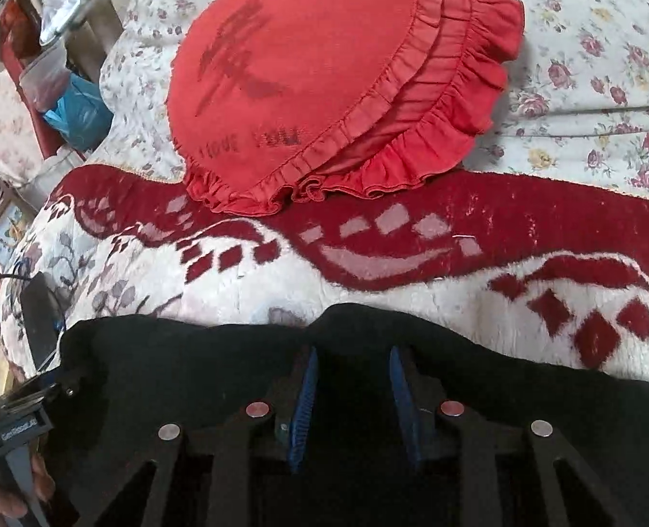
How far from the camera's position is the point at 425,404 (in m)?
0.075

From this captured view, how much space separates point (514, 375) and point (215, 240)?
0.238 m

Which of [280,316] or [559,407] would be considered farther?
[280,316]

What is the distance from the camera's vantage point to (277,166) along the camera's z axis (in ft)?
0.803

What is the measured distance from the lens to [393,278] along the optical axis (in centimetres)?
16.0

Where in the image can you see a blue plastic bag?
(79, 117)

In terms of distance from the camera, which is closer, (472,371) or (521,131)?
(472,371)

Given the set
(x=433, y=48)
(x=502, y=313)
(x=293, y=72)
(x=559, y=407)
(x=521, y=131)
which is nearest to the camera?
(x=559, y=407)

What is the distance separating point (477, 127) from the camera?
188 millimetres

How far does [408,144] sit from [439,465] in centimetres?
21.5

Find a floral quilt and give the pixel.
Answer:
[627,80]

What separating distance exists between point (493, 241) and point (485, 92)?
0.130 m

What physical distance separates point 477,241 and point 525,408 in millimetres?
103

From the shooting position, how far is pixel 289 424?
7.2cm

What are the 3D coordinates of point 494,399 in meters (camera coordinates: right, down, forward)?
(0.062, 0.050, 0.088)

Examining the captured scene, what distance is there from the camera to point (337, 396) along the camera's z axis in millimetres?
105

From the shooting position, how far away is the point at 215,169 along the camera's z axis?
28.7cm

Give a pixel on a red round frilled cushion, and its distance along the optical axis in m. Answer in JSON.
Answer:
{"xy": [328, 76], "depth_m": 0.195}

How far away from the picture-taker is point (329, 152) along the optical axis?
22.3cm

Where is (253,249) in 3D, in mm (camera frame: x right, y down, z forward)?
(-53, -10, 219)
